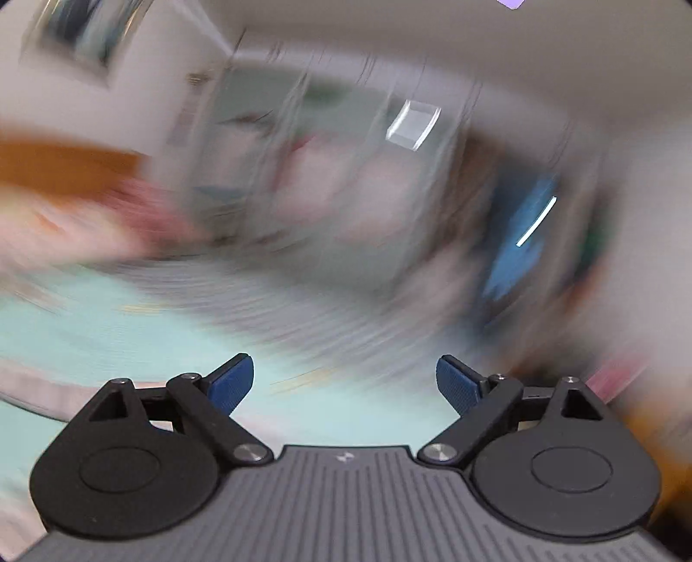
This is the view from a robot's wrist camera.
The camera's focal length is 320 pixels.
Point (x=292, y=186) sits 240 cm from the camera.
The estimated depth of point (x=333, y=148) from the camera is 232 cm.
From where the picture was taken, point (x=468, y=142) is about 222 cm away.
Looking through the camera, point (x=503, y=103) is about 206 cm away.
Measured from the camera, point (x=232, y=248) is 254 cm away.
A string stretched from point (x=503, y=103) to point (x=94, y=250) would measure 280 cm.
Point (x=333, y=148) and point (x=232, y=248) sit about 115 cm from each other.
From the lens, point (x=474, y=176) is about 227 cm away.
